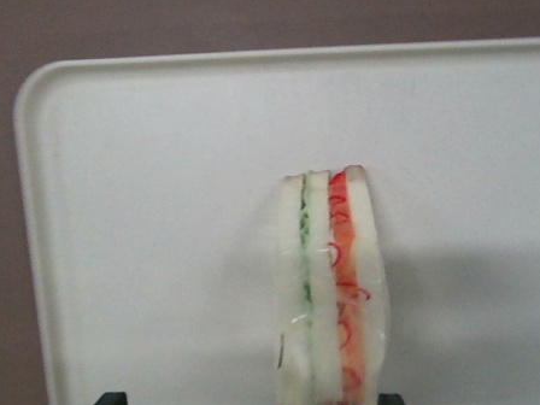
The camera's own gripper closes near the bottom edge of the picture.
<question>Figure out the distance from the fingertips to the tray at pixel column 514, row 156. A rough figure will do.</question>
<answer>approximately 20 cm</answer>
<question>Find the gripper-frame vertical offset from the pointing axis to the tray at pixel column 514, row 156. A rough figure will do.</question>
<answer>9 cm up</answer>
